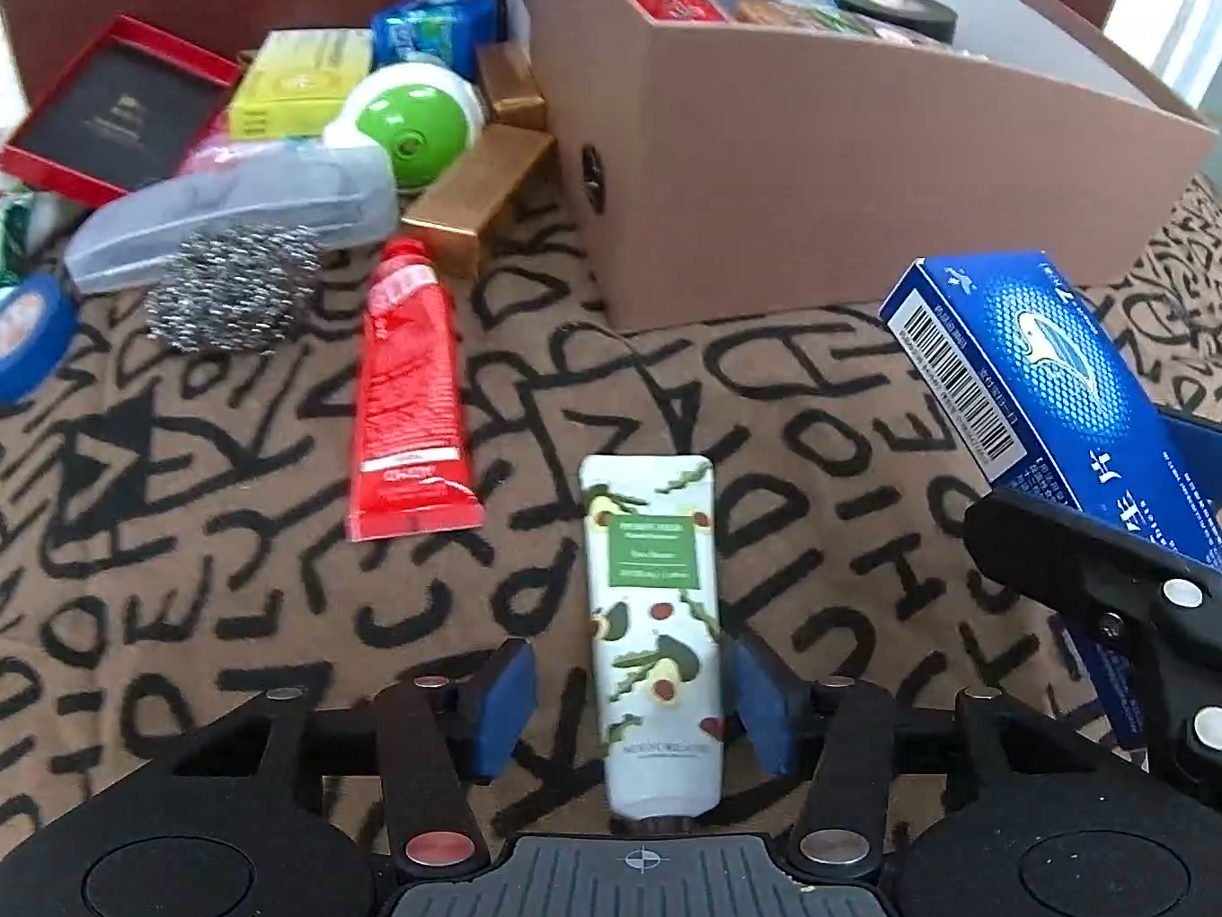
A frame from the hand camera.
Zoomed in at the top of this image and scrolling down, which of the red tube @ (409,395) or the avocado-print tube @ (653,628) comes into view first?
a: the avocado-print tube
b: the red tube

b

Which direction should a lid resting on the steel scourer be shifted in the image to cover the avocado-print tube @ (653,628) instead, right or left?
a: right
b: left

a

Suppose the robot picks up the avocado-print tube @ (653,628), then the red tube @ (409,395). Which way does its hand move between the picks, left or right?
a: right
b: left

b

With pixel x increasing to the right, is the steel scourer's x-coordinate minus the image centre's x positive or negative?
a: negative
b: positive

a

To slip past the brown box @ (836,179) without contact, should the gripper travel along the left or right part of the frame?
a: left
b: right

a

